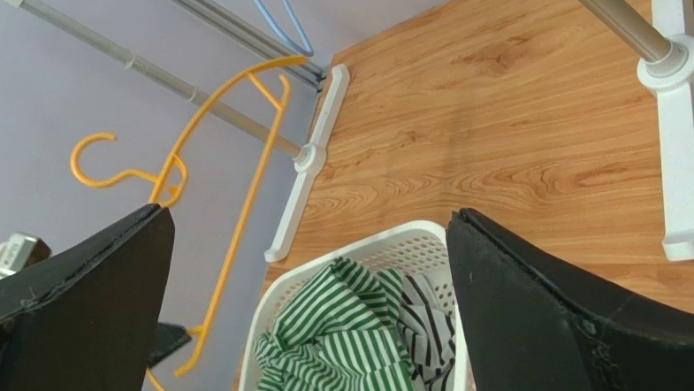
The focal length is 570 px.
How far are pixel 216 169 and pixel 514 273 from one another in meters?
0.964

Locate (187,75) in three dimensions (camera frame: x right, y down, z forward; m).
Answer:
(-0.291, -0.219, 1.010)

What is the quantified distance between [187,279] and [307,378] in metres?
0.445

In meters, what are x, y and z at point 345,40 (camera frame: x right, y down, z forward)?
(-0.004, -0.294, 1.061)

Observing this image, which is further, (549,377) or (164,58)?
(164,58)

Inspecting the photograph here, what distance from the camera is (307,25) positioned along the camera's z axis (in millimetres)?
1046

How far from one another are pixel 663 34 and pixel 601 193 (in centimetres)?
16.1

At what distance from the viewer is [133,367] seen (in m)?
0.122

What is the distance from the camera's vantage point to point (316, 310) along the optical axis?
1.948ft

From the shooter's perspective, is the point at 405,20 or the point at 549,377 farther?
the point at 405,20

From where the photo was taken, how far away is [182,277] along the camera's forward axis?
967mm

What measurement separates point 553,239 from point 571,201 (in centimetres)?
4.2

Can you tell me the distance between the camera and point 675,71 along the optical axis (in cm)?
51.5

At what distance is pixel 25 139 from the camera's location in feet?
2.716

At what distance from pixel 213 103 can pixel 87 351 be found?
2.542ft

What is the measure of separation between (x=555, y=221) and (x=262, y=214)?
0.610 metres

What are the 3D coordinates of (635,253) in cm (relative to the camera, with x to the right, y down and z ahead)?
(24.9, 4.9, 51.5)

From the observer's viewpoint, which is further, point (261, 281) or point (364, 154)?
point (261, 281)

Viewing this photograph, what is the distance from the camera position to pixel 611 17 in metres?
0.474

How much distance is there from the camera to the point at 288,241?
3.134 feet

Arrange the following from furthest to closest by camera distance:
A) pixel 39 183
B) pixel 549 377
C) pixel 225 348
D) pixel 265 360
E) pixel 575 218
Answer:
pixel 225 348, pixel 39 183, pixel 265 360, pixel 575 218, pixel 549 377

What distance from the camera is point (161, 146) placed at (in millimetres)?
965

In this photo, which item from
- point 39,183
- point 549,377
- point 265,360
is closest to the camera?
point 549,377
